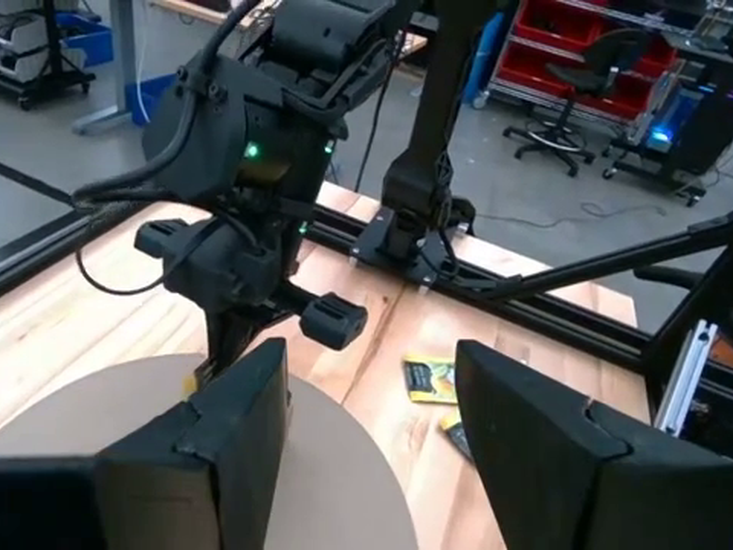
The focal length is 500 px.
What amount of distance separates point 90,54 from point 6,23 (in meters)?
0.626

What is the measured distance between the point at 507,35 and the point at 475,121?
26.86 inches

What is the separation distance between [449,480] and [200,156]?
38.2 centimetres

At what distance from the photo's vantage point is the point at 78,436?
417mm

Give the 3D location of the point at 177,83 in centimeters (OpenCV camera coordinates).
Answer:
(-10.1, -10.2, 25.7)

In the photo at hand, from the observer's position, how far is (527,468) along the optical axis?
0.252 feet

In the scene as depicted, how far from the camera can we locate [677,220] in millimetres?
3418

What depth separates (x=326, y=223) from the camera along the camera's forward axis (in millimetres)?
765

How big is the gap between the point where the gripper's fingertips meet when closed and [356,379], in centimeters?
45.0

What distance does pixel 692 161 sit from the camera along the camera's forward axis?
12.077ft

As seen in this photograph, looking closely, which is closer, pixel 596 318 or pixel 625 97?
pixel 596 318

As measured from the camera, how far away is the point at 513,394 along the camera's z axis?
0.080 metres

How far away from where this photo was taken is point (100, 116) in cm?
263.9

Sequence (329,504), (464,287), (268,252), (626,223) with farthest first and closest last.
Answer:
(626,223) → (464,287) → (329,504) → (268,252)

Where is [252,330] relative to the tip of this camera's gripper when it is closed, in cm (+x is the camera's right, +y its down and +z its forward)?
(-8.8, 2.2, 25.9)

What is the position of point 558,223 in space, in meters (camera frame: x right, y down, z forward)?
(1.111, -0.298, 2.981)

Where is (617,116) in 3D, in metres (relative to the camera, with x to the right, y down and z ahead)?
(1.943, -1.229, 3.992)

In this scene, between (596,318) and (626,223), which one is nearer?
(596,318)

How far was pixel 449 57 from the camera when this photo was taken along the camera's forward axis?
1.726 feet

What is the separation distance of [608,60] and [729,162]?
1.514 metres

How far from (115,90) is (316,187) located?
331.3cm

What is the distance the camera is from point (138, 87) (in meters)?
2.637

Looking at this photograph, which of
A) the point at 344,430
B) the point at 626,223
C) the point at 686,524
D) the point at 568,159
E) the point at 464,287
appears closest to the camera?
the point at 686,524

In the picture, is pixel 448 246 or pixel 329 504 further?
pixel 448 246

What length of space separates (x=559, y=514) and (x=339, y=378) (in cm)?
48.6

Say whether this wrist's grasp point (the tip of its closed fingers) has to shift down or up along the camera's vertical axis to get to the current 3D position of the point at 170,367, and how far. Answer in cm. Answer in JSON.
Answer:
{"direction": "down", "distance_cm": 7.6}

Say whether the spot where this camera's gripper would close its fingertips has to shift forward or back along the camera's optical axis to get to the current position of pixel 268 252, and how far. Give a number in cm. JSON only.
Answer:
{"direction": "forward", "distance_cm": 19.7}
